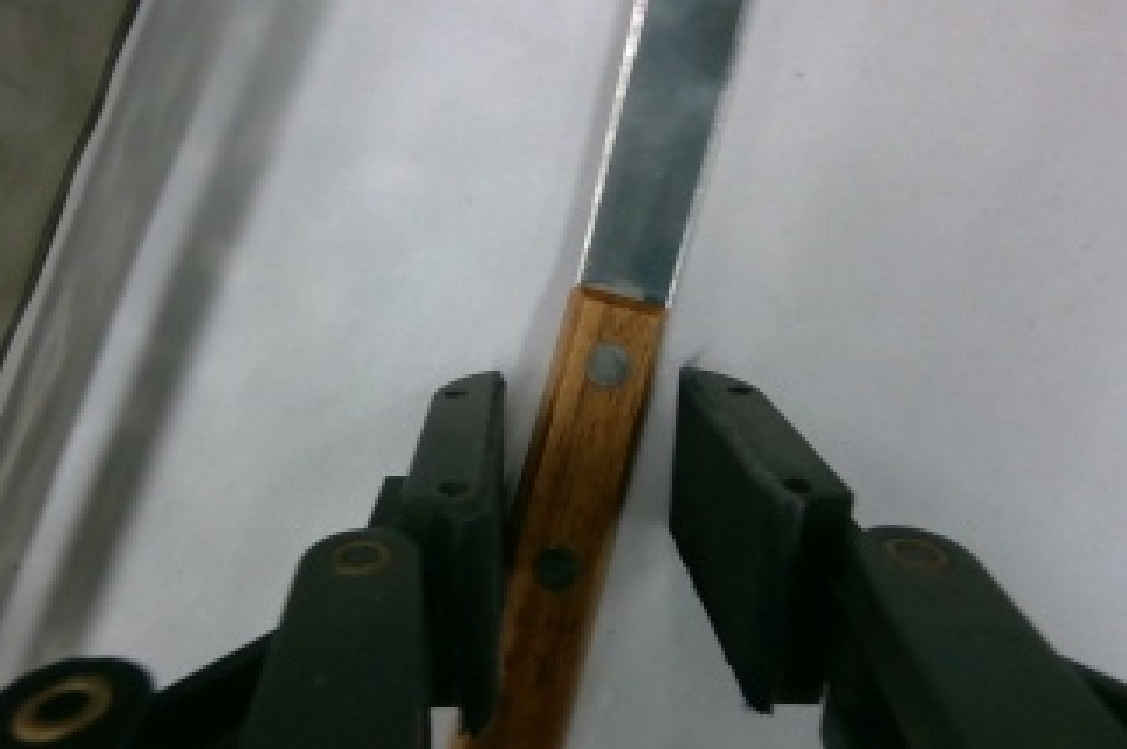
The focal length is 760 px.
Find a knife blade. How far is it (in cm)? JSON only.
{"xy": [649, 243], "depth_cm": 10.6}
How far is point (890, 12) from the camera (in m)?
0.107
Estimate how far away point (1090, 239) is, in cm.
10.8
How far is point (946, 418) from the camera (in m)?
0.109
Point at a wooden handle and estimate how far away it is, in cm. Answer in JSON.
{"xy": [575, 470], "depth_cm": 9.2}
